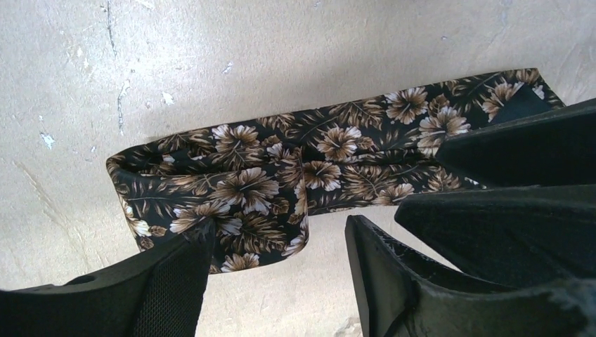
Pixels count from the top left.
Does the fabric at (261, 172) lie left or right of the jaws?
left
